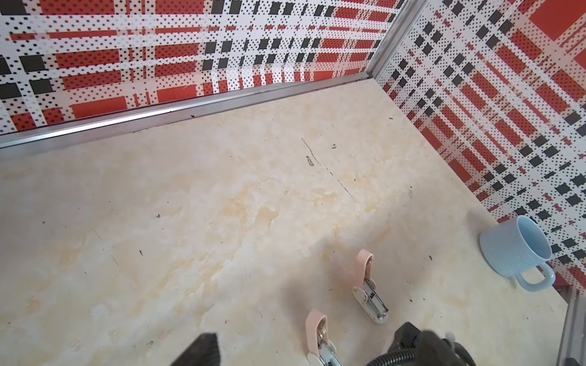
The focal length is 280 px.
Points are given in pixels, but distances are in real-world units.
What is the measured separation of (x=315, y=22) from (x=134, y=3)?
33.7 cm

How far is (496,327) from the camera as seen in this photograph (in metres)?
0.474

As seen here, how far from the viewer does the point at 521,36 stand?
562mm

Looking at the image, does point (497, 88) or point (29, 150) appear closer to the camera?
point (29, 150)

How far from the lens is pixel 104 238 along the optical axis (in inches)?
13.55

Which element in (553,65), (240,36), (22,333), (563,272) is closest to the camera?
(22,333)

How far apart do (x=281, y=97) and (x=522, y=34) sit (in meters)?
0.526

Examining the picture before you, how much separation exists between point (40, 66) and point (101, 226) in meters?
0.194

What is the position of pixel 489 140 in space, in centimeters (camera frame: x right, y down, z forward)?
(49.7, -10.1, 66.7)

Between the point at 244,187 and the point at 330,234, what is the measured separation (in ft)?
0.510

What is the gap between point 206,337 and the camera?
91mm

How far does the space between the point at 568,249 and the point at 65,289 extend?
945mm

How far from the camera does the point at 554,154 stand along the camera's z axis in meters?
0.577

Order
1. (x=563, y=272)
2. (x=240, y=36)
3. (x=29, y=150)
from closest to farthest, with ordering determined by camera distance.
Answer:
1. (x=29, y=150)
2. (x=240, y=36)
3. (x=563, y=272)

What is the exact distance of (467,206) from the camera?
0.634 m

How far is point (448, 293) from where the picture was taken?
476 millimetres

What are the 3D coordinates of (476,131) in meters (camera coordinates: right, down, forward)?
(0.473, -0.124, 0.684)

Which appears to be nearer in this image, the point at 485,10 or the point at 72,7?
the point at 72,7

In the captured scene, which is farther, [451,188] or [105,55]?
[451,188]

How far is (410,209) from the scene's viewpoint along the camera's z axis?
0.555 m

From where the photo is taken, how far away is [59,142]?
396 millimetres

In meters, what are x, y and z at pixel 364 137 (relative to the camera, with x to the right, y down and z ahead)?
(0.166, -0.095, 0.625)

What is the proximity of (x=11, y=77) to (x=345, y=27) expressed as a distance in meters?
0.571
